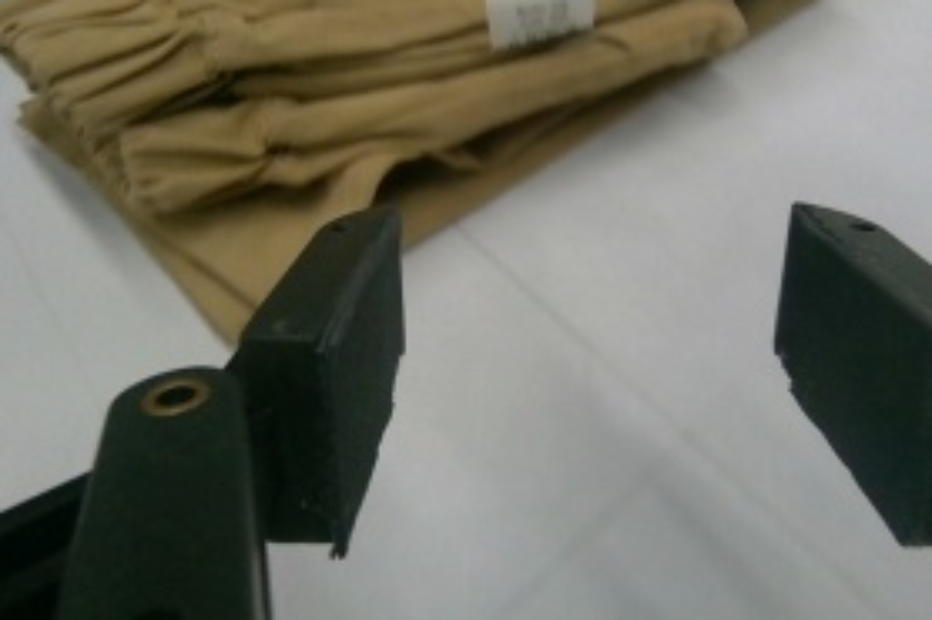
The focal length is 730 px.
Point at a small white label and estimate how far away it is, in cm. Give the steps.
Position in the image: (544, 15)
Opposite edges: (487, 22), (593, 6)
Size in the image = √((593 − 487)² + (22 − 6)²) = 107 px
True size ≈ 2.8 cm
Distance = focal length × true size / size in the image = 730 × 2.8 / 107 = 19.1 cm
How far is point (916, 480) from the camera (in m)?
0.07
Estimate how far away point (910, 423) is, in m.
0.07
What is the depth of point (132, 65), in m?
0.18
